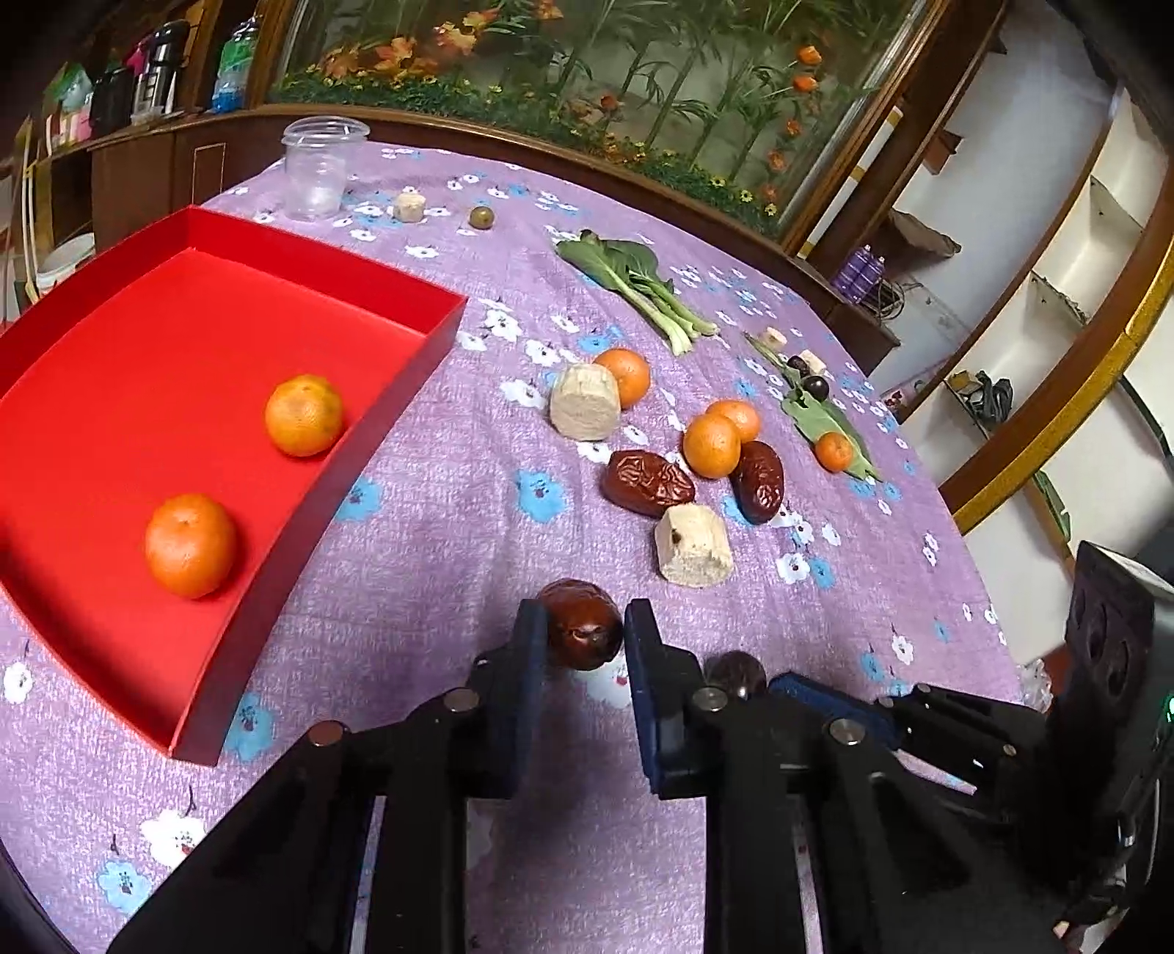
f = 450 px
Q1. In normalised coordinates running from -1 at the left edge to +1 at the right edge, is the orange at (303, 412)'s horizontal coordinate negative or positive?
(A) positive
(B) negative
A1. (B) negative

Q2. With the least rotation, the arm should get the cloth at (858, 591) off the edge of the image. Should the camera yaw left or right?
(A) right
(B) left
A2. (B) left

